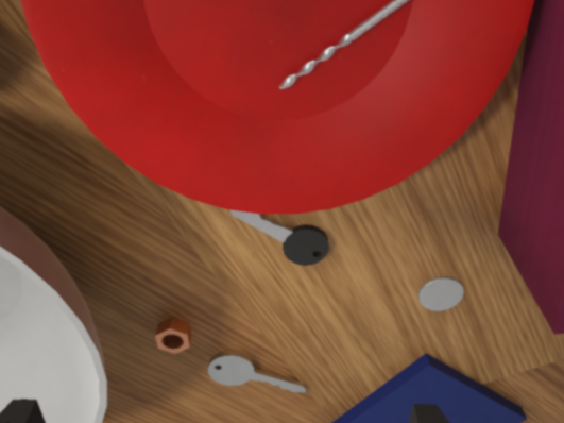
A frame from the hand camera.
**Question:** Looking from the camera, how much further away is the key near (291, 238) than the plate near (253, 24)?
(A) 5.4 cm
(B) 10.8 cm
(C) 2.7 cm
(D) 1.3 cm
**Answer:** A

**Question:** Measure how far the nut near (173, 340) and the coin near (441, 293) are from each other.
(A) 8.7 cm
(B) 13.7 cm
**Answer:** B

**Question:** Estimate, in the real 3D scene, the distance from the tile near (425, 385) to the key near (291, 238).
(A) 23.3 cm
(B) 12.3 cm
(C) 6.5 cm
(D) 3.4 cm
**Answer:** B

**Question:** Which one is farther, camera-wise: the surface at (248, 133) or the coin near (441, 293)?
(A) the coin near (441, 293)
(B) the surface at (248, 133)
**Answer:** A

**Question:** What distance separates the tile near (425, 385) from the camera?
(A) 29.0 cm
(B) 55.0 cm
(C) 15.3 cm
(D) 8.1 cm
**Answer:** A

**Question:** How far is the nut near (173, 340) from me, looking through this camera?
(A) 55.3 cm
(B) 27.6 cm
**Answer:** B

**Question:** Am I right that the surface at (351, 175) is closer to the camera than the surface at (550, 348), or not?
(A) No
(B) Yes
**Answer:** B

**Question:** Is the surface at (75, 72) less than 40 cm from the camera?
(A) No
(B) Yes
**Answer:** B

